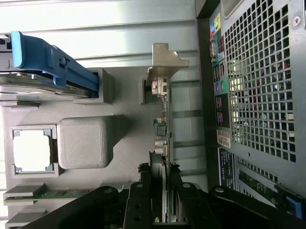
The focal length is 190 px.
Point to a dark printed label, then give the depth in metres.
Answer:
(226, 168), 0.235 metres

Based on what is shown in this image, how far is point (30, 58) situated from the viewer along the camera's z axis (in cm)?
8.6

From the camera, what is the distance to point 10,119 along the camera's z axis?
0.240 meters

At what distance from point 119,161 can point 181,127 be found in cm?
9.2

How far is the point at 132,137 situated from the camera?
244 mm

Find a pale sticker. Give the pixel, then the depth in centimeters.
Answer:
[223,138], 21.6 centimeters

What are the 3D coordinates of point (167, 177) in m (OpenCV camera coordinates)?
(0.011, 0.045, 0.138)

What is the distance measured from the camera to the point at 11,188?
0.240m

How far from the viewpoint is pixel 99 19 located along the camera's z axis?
0.243m

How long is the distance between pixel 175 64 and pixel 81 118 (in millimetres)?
64

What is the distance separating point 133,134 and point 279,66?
17.3 cm

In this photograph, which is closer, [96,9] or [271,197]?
[271,197]

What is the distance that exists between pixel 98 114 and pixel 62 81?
0.123 metres

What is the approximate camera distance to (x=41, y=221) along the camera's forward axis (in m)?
0.074

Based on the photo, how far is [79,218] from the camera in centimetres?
8.1

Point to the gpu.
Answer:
[161, 135]

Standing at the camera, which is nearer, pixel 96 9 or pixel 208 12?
pixel 208 12

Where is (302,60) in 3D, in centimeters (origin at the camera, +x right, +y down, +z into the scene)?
(7.9, -3.0, 9.9)

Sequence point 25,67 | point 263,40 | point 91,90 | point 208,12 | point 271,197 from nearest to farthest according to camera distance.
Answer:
point 25,67 < point 263,40 < point 271,197 < point 91,90 < point 208,12

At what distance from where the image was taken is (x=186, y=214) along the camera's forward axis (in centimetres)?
8.0
